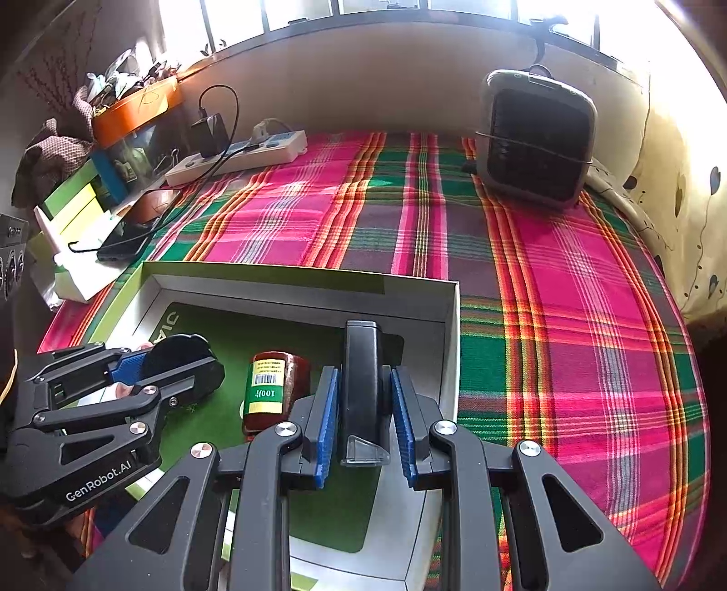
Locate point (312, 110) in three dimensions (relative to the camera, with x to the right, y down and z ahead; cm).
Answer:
(-8.6, -34.2, 39.9)

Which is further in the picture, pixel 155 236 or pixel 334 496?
pixel 155 236

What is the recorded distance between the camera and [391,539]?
91 mm

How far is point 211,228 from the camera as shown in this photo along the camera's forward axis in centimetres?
25.0

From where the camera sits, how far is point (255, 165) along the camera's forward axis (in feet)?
1.119

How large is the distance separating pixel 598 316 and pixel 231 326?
26.0 cm

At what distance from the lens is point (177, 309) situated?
18.7 centimetres

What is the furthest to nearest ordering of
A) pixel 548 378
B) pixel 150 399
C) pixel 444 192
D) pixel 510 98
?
pixel 444 192
pixel 510 98
pixel 548 378
pixel 150 399

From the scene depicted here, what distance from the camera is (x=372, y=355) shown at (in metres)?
0.113

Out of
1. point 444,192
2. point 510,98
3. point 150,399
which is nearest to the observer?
point 150,399

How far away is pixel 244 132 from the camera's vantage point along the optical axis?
45.3 centimetres

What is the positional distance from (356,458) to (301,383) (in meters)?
0.043

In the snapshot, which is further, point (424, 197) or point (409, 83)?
point (409, 83)

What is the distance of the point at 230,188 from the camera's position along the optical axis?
30.9 centimetres

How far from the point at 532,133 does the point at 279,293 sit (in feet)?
0.820

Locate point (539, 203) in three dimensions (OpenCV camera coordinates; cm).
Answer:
(17.9, -10.3, 22.7)

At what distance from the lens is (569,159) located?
0.578ft

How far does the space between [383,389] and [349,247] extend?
0.428ft

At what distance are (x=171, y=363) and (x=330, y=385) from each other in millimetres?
99

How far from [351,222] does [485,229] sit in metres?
0.114

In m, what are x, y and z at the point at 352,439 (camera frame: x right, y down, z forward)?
(-0.003, 0.050, 0.095)

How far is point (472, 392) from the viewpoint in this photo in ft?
0.437

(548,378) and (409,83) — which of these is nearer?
(548,378)
